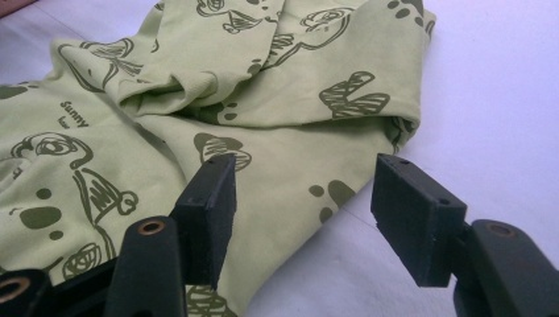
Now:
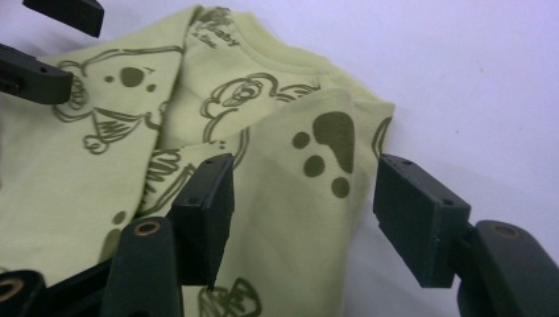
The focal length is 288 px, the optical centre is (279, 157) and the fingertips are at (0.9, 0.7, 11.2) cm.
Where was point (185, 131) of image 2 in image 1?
[292, 30]
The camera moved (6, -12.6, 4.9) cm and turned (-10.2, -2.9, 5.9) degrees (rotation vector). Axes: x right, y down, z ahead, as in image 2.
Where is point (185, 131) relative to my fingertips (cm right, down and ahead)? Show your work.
Match in image 1: (292, 30)
Lens distortion: small
With the camera's turn undone = (292, 30) rotated by (10.2, 2.9, -5.9) degrees = (291, -39)
Disparity in y = -39 − 131 = -170 px
Pixels from centre = -39 − 157 = -196 px
Depth = (focal length × move down − pixels from centre × move ahead) ÷ disparity = (288 × (-12.6) − (-196) × 4.9) ÷ (-170) = (-3628.8 − (-960.4)) ÷ (-170) = -2668.4 ÷ (-170) = 15.7 cm
Right of the camera = (x − centre x) × depth ÷ focal length = (185 − 279) × 15.7 ÷ 288 = -5.1 cm
Down from the camera = (y − centre y) × depth ÷ focal length = (131 − 157) × 15.7 ÷ 288 = -1.4 cm
Offset = (right, down, depth) − fingertips = (-5.1, -1.4, 15.7) − (0.9, 0.7, 11.2) = (-6.0, -2.1, 4.5) cm
Is that point where the fingertips would close? no
